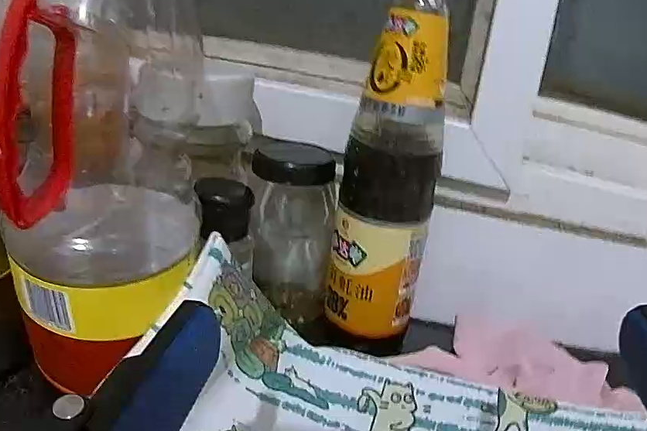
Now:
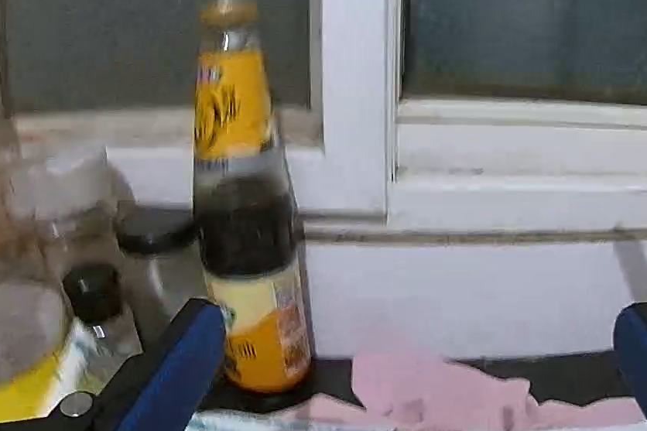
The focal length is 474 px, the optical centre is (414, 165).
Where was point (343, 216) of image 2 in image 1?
[471, 187]
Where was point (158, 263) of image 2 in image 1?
[288, 195]
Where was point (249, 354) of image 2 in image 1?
[366, 297]
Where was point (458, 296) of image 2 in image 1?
[555, 280]
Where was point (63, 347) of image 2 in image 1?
[193, 256]
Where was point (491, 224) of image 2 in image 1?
[597, 220]
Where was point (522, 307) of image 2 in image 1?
[606, 301]
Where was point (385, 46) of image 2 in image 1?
[547, 42]
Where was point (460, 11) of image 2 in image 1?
[597, 26]
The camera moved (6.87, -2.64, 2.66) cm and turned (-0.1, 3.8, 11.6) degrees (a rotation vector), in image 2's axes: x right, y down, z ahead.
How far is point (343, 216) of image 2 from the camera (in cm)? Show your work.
Same point in image 1: (471, 187)
Lens distortion: small
Without the rotation = (471, 187) rotated by (0.1, -3.8, -11.6) degrees = (443, 177)
Disparity in x = 443 - 343 = 100 px
Pixels from centre = 443 - 414 = 29 px
Depth = (focal length * move right - pixels from centre * move ahead) / disparity = (474 * 6.87 - 29 * 2.66) / 100 = (3256.38 - 77.14) / 100 = 3179.24 / 100 = 31.8 cm
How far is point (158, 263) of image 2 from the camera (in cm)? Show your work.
Same point in image 1: (288, 195)
Lens distortion: too large to triangulate
Depth by eye ≈ 25.8 cm
